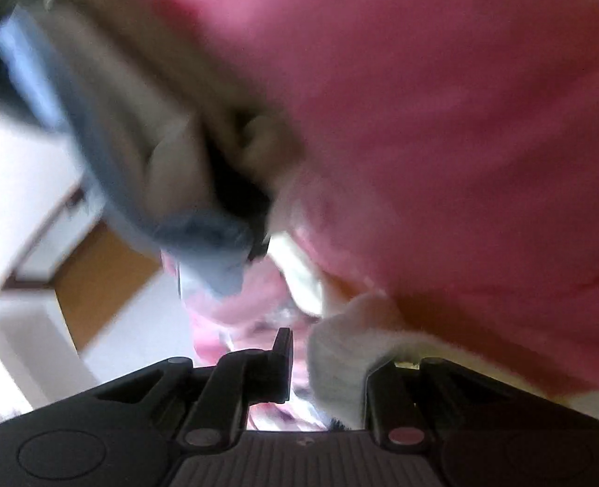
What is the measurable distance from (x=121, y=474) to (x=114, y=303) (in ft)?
10.49

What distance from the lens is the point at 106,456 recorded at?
0.148ft

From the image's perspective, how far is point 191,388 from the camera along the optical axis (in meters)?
0.08

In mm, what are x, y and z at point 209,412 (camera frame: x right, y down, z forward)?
(-19, 34, 63)

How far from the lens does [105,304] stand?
8.977 ft

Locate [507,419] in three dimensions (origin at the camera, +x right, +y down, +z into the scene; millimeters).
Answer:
(42, 36, 54)

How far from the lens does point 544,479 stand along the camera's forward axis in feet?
0.12

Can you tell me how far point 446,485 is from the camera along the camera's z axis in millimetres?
42

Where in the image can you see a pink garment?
(472,120)

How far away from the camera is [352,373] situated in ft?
0.30

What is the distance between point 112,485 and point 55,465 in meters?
0.01

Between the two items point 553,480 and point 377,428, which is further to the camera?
point 377,428

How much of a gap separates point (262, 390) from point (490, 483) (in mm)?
66

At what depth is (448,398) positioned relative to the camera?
0.215 feet

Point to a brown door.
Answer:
[99,288]

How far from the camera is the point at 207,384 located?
76 millimetres

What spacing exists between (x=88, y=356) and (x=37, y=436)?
3358 mm
